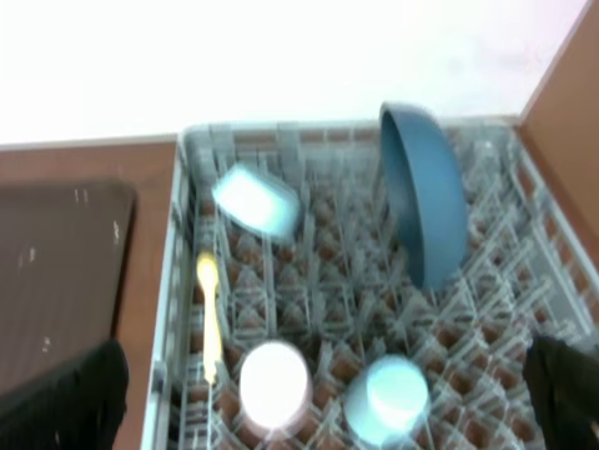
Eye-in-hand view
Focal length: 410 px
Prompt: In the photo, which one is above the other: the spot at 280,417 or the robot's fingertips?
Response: The robot's fingertips appear above the spot at 280,417 in the photo.

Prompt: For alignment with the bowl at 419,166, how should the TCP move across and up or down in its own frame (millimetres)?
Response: Move 83 mm right and 26 mm down.

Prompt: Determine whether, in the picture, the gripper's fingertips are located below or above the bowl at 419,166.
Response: In the picture, the gripper's fingertips are below the bowl at 419,166.

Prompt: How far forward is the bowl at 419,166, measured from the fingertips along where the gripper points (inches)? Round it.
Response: The bowl at 419,166 is 10 in ahead.

